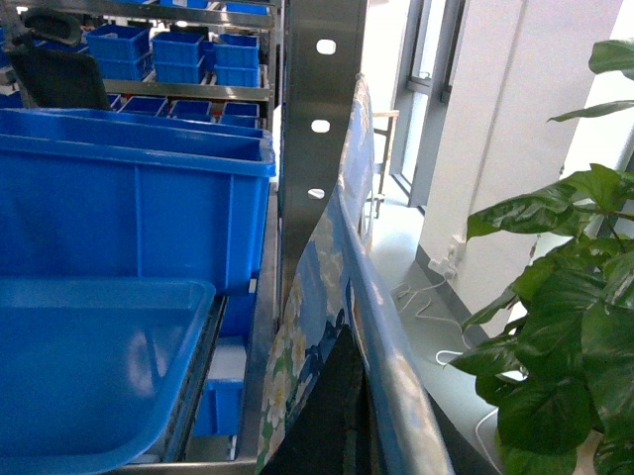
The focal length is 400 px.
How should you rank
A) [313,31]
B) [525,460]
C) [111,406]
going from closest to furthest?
[313,31]
[111,406]
[525,460]

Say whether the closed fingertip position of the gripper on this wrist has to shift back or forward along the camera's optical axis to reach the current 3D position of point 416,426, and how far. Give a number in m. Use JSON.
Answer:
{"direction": "back", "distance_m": 0.035}

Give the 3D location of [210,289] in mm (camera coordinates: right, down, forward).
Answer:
(-127, 52, 440)

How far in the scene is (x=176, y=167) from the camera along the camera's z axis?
42.6 centimetres

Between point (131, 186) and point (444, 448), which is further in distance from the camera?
point (131, 186)

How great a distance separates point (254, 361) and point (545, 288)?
750 mm

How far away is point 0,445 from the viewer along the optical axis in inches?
10.94

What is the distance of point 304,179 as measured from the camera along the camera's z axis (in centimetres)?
28.6

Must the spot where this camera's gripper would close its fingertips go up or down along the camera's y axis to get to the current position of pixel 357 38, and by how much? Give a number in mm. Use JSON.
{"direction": "up", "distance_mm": 148}

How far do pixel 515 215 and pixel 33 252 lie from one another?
0.880 m

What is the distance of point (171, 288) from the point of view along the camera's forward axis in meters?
0.449

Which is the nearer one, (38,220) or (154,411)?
(154,411)

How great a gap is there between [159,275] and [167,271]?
0.41 inches

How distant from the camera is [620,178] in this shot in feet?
2.804

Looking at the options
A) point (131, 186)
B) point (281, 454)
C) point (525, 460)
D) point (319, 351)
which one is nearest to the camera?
point (281, 454)

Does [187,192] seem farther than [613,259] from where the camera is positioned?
No

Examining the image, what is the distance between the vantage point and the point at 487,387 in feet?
3.805

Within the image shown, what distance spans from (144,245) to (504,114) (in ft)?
4.965

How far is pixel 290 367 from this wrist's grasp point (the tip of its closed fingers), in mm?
54

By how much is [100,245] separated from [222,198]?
14.8 centimetres

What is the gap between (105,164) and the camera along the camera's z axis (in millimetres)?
414

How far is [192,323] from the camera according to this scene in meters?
0.375

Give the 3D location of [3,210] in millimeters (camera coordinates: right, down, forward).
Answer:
(-341, -34, 418)

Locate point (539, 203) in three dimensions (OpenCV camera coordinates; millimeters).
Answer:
(481, -88, 882)

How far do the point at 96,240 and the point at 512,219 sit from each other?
2.664ft

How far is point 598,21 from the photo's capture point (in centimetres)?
113.9

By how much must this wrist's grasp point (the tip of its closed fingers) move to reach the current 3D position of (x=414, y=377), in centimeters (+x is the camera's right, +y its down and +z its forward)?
(0.8, 0.3, -2.6)
